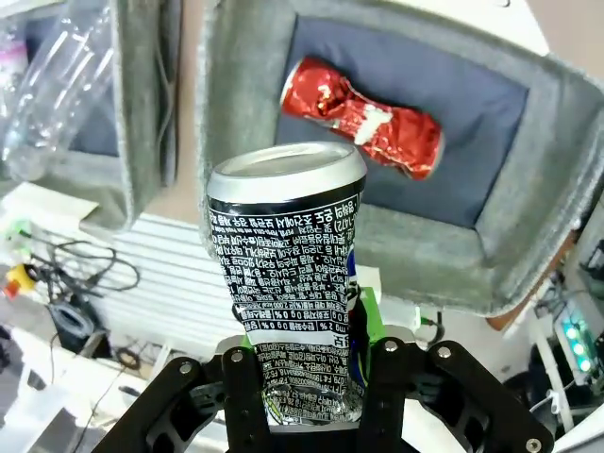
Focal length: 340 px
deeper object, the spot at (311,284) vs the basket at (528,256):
the basket at (528,256)
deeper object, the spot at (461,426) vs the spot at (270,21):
the spot at (270,21)
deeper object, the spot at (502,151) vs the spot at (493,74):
the spot at (502,151)
